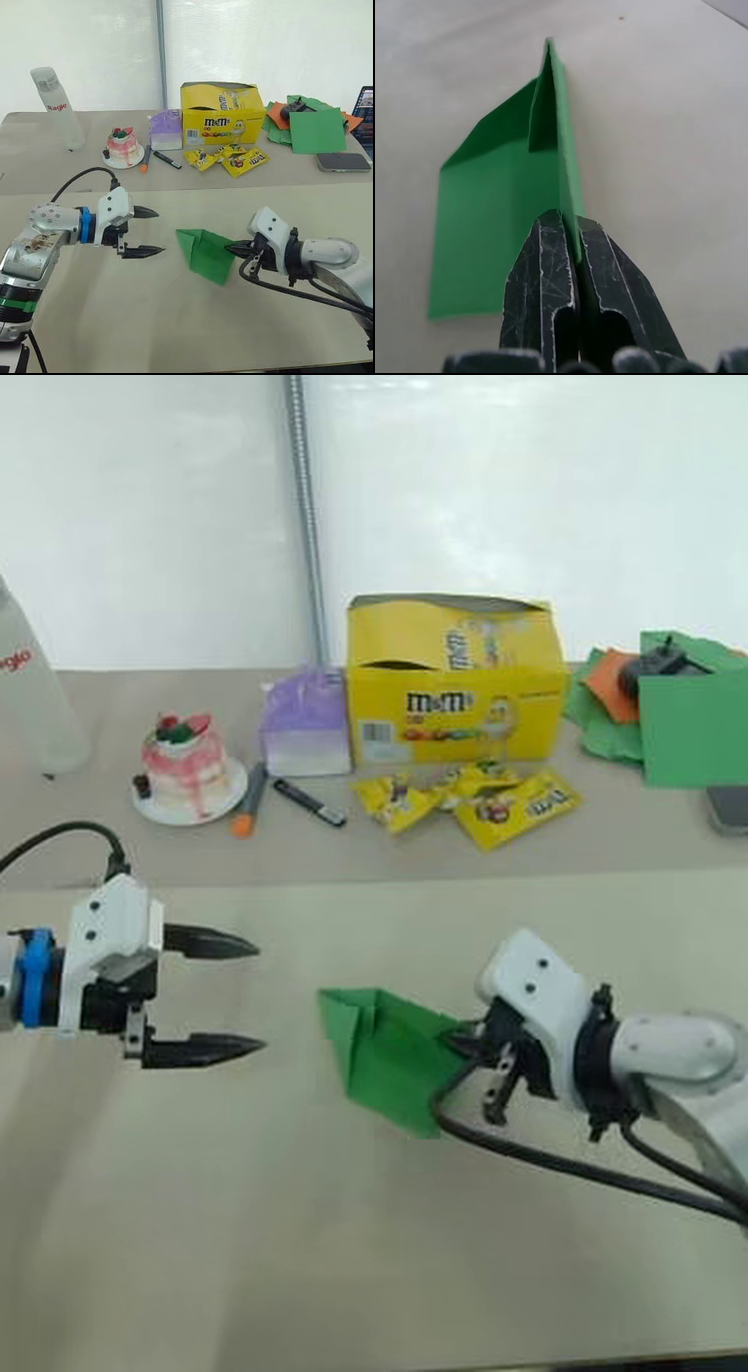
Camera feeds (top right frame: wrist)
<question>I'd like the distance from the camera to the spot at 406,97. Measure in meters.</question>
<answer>0.199 m</answer>
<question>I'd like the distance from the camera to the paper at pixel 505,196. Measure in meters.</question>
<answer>0.153 m</answer>
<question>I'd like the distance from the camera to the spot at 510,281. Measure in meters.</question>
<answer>0.066 m</answer>
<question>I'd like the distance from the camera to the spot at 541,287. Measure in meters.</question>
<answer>0.060 m</answer>
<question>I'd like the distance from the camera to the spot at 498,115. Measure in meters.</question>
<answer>0.175 m</answer>
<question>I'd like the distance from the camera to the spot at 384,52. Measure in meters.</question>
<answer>0.222 m</answer>
